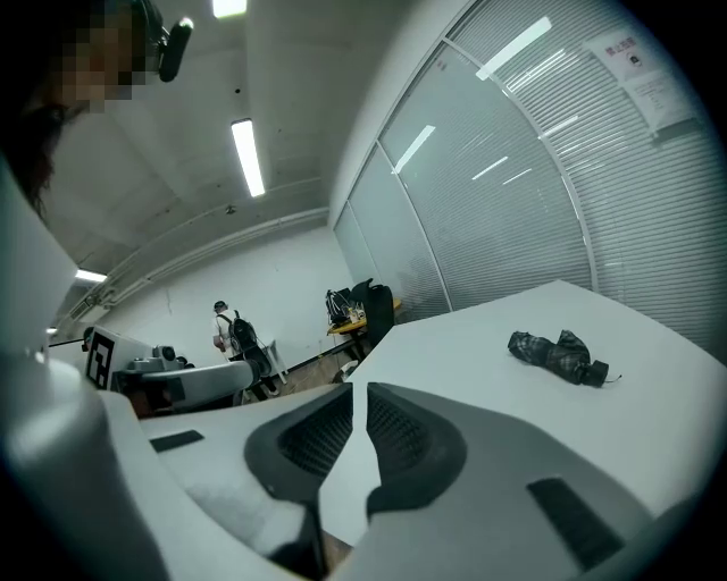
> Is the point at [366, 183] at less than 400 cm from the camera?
yep
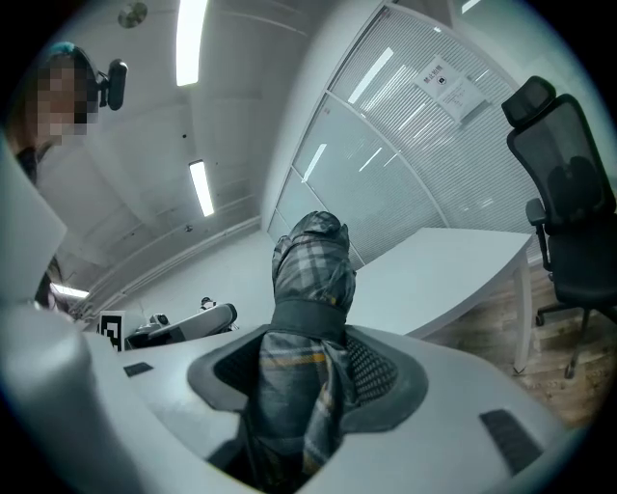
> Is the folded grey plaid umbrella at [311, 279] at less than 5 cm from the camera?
nope
